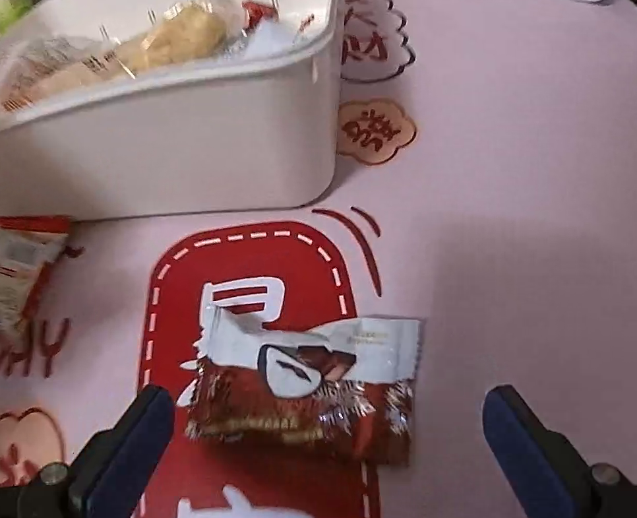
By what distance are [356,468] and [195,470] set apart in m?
0.061

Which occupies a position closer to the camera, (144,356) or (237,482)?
(237,482)

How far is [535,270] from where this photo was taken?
0.530 feet

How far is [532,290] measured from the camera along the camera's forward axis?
0.157 metres

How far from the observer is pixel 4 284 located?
17.6 centimetres

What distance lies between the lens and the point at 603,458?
11.4 centimetres

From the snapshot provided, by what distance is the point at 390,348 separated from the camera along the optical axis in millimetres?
143

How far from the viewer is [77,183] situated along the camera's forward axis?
0.174 m

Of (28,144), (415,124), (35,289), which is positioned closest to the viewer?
(28,144)

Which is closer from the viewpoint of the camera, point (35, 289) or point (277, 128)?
point (277, 128)

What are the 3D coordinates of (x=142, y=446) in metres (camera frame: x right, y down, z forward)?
(-0.045, 0.047, 0.088)

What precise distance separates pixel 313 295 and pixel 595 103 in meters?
0.242

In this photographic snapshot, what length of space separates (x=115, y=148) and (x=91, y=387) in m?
0.106

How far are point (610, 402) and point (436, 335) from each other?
8.3cm

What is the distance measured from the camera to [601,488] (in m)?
0.058

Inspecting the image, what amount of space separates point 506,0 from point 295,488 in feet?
1.466

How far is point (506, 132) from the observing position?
21.0cm

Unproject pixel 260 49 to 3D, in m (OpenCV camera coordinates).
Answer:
(-0.029, -0.103, 0.177)

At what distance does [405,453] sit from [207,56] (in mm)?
191

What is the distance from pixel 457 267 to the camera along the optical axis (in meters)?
0.167

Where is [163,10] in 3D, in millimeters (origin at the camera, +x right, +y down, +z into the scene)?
(-146, -234, 307)

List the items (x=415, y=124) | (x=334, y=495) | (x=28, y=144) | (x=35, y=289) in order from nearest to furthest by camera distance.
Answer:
(x=334, y=495)
(x=28, y=144)
(x=35, y=289)
(x=415, y=124)

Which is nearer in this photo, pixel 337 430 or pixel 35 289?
pixel 337 430
